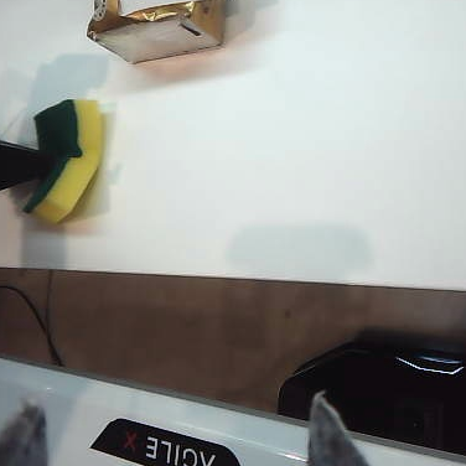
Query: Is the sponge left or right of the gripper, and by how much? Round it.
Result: To be in line with the sponge, the fingertips should slide 14cm left.
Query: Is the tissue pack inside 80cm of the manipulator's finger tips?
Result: yes
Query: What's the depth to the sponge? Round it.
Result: The camera is separated from the sponge by 49cm.
